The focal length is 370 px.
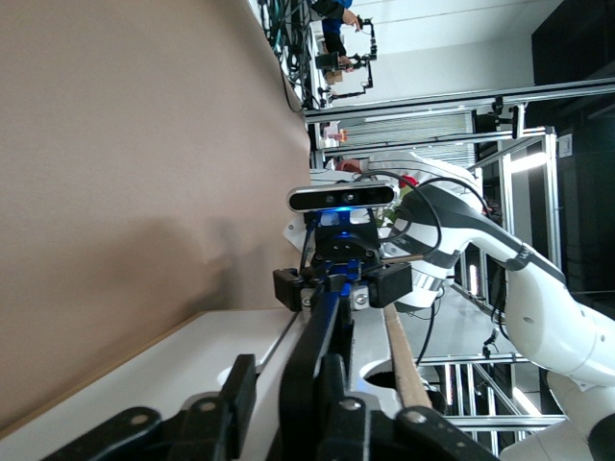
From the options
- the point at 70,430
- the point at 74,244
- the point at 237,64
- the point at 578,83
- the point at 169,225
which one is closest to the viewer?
the point at 70,430

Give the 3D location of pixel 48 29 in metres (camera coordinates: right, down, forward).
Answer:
(-0.164, -0.129, 0.232)

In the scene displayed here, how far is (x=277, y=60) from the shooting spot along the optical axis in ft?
3.247

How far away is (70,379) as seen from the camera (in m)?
0.233

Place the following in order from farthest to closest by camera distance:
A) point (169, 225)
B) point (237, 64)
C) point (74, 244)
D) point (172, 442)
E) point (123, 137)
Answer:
point (237, 64) → point (169, 225) → point (123, 137) → point (74, 244) → point (172, 442)

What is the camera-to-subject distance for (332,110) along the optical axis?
1373 millimetres

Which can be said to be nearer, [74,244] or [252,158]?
[74,244]

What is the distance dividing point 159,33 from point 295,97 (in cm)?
90.0

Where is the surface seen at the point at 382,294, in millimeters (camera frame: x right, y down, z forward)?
(58, 48, 299)

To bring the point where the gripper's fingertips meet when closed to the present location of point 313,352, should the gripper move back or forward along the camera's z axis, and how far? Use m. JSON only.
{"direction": "back", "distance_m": 0.020}

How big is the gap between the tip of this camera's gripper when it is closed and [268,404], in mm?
21

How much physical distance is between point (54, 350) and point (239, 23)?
24.71 inches

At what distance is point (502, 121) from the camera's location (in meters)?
1.328

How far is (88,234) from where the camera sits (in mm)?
257

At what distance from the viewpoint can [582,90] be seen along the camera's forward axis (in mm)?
1266

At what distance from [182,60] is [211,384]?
358 millimetres

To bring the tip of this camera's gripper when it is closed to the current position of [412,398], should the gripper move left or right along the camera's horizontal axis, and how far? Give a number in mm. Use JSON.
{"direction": "right", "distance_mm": 54}

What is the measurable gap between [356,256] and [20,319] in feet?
0.793

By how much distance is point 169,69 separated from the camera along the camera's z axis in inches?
15.33

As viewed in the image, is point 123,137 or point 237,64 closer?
point 123,137

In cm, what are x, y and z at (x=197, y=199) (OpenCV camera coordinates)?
(-13.3, -4.2, 43.7)

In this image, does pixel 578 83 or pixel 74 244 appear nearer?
pixel 74 244

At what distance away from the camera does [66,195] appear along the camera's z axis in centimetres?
23.9

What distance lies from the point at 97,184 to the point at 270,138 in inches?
23.57

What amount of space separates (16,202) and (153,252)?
13.8 centimetres

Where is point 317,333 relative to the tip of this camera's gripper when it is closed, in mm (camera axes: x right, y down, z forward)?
(13, -19, 0)

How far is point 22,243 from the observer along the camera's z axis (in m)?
0.205
